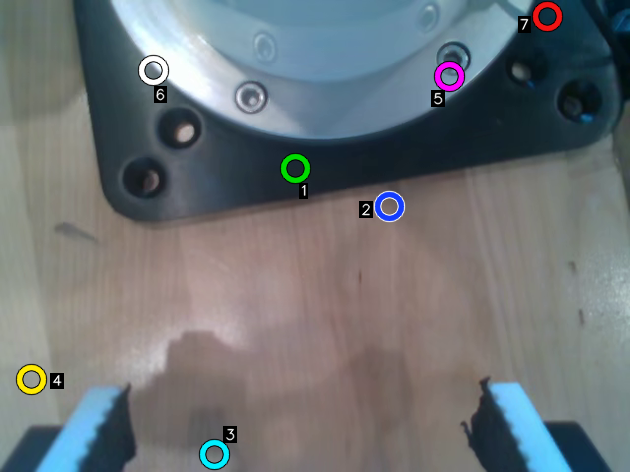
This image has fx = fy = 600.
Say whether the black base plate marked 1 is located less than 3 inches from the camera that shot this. no
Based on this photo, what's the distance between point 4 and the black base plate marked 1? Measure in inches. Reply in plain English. Straight-line distance, point 4 to the black base plate marked 1: 3.8 inches.
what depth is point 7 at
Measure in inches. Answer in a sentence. Along the camera's viewing axis, point 7 is 6.0 inches out.
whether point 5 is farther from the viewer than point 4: no
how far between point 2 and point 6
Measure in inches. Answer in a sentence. distance from point 2 to point 6 is roughly 3.0 inches
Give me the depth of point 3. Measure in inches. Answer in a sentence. By my estimate, point 3 is 6.8 inches from the camera.
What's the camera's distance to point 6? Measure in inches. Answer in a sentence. The estimated depth of point 6 from the camera is 6.7 inches.
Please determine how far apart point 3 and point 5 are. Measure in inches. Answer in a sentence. The distance of point 3 from point 5 is about 4.8 inches.
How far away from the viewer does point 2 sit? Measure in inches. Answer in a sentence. Point 2 sits 6.8 inches from the camera.
